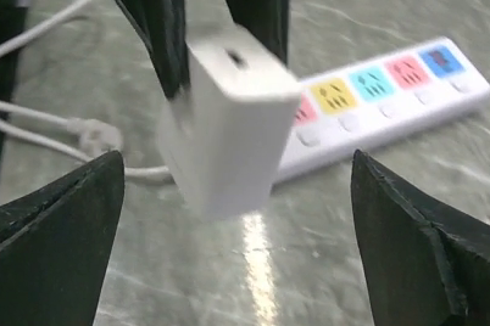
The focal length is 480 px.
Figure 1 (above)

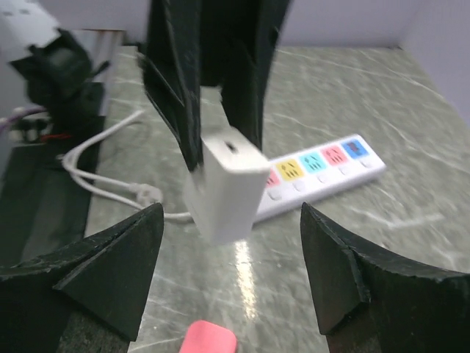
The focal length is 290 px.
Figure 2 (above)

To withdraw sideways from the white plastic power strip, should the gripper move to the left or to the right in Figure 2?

Left

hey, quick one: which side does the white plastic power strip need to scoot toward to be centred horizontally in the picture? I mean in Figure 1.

Left

